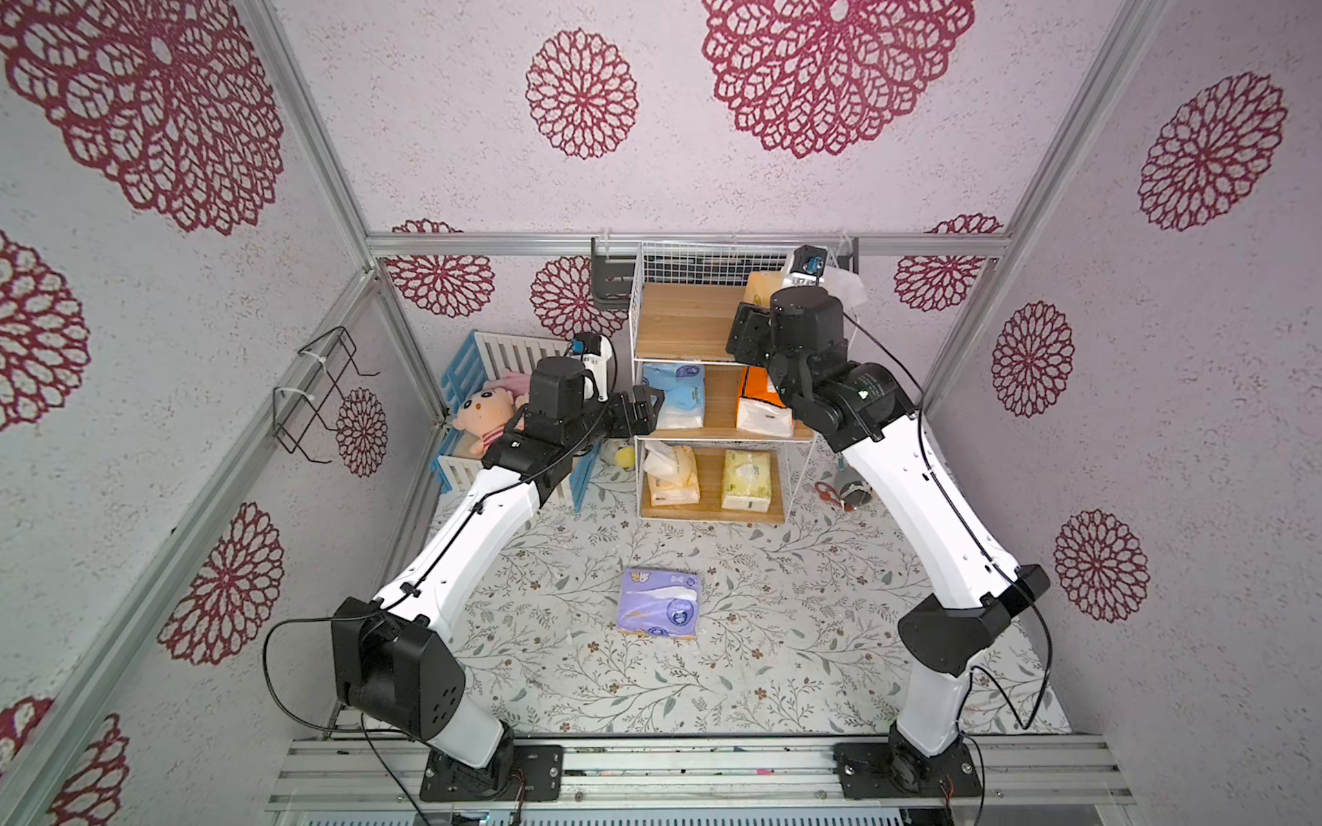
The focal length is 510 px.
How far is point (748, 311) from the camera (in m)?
0.617
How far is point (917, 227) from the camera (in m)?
0.955
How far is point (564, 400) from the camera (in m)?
0.594
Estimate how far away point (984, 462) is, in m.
1.091
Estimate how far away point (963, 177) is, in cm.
88.6
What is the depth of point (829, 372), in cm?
51.6
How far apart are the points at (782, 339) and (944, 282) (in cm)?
74.2
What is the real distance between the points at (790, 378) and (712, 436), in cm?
33.5
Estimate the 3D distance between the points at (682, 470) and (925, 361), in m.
0.646
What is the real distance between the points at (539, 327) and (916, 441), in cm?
84.8
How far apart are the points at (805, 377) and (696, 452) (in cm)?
63.4
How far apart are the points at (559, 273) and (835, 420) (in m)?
0.730
